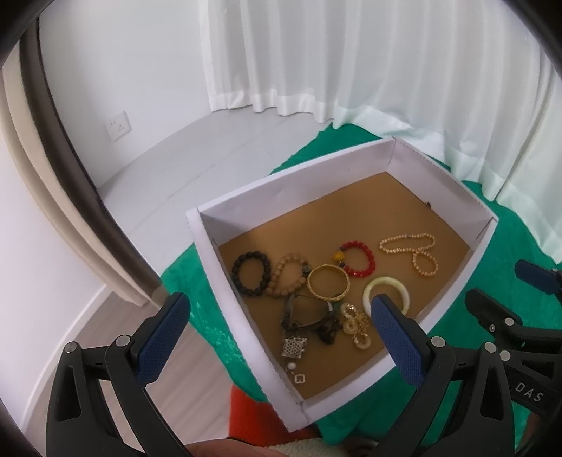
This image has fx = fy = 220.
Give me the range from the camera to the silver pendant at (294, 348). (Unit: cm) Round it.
Its depth is about 25 centimeters.
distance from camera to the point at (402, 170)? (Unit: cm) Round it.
It's roughly 44 centimeters from the lens.
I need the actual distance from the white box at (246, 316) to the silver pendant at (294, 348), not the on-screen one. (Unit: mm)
Estimated: 97 millimeters.
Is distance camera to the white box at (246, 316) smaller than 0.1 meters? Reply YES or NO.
NO.
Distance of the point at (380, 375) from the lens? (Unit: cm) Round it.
That's 15 centimeters.
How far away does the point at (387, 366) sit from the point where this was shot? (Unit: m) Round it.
About 0.16 meters.
